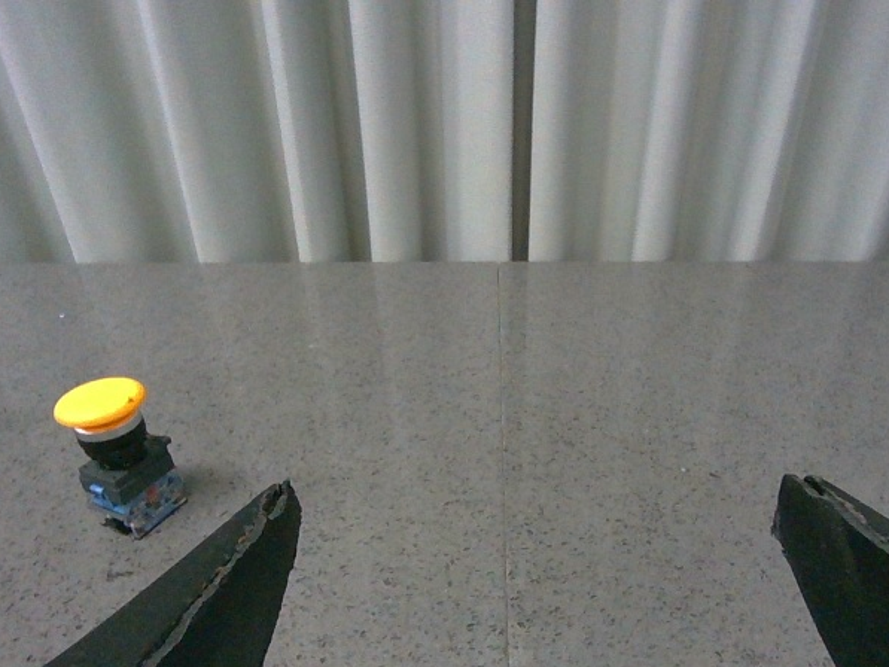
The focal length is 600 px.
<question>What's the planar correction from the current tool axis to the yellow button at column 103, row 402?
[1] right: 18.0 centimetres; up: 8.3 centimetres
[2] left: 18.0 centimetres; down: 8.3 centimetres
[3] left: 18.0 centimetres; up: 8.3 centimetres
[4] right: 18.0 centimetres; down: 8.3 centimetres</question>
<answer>2</answer>
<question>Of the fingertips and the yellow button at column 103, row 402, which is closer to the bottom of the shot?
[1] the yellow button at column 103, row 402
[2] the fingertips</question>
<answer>2</answer>
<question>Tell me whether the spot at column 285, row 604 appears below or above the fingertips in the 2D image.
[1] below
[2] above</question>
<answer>1</answer>
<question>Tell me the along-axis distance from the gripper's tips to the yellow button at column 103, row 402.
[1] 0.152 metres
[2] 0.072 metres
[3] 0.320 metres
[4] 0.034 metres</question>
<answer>1</answer>
